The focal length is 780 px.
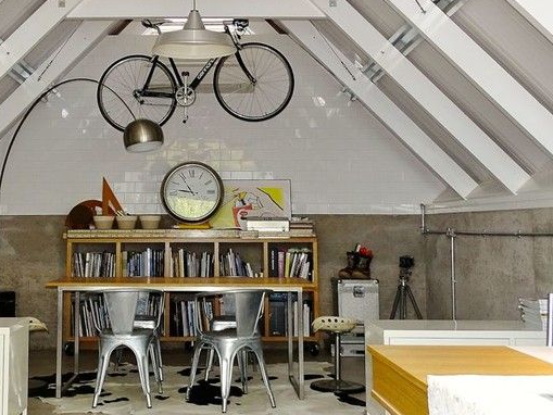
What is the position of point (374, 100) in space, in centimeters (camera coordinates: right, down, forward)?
(91, -101, 744)

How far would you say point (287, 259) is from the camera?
7921 mm

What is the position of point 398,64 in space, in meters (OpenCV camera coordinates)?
(0.93, -1.10, 6.12)

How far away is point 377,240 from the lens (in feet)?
27.3

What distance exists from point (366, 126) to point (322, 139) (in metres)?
0.48

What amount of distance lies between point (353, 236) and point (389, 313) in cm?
85

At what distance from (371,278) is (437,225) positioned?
0.84 metres

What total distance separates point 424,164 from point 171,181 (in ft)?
8.54

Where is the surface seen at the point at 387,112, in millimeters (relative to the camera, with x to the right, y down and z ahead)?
(1022, -890, 7416)

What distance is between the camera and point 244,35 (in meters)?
8.11

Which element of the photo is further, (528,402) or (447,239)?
(447,239)

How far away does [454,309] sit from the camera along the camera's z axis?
7.59 metres

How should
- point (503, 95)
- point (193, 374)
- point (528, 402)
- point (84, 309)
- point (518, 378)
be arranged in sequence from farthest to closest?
point (84, 309)
point (193, 374)
point (503, 95)
point (518, 378)
point (528, 402)

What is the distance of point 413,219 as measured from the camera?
8375mm

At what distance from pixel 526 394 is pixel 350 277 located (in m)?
5.97

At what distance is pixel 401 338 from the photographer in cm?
421

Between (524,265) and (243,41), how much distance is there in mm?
3636

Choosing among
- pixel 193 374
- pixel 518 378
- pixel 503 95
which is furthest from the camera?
pixel 193 374

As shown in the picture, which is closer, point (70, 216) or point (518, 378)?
point (518, 378)

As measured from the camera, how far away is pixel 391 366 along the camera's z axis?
277 cm

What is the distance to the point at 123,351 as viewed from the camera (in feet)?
23.9

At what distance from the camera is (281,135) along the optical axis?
27.1 ft

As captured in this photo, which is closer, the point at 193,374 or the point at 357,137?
the point at 193,374
